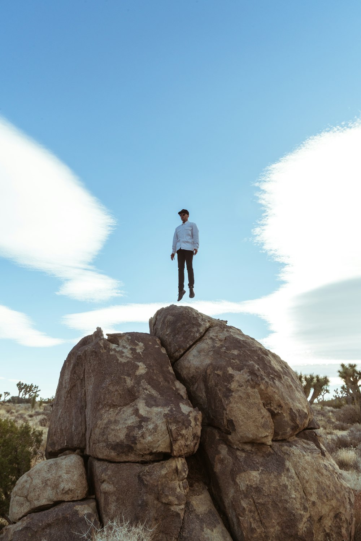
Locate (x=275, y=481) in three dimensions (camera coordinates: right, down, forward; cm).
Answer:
(169, 374, 680)

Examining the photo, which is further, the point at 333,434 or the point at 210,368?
the point at 333,434

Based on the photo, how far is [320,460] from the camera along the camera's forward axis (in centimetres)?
746

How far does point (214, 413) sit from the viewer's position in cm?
751

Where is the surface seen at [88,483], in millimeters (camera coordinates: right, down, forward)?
(-1719, 3979, 7180)

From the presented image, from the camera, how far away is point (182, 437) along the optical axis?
680 cm

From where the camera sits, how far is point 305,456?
7.38 meters

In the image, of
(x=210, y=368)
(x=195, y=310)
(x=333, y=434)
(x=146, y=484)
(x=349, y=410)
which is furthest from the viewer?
(x=349, y=410)

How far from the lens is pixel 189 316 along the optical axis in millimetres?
9133

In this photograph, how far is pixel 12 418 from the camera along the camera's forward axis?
86.2ft

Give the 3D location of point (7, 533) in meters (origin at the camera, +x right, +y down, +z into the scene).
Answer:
(-2.99, 4.55, 6.64)

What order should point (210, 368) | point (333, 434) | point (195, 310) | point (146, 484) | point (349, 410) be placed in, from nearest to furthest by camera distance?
1. point (146, 484)
2. point (210, 368)
3. point (195, 310)
4. point (333, 434)
5. point (349, 410)

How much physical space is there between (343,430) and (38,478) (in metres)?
22.2

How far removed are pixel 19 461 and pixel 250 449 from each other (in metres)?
6.64

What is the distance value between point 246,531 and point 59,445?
13.1 ft

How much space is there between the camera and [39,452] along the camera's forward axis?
12.6m

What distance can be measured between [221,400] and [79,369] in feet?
10.2

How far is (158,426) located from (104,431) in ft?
3.28

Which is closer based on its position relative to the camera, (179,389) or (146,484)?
(146,484)

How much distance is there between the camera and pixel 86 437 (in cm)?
761

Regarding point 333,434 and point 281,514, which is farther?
point 333,434

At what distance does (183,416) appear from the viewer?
7.00 m

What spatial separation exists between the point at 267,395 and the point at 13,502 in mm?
5152
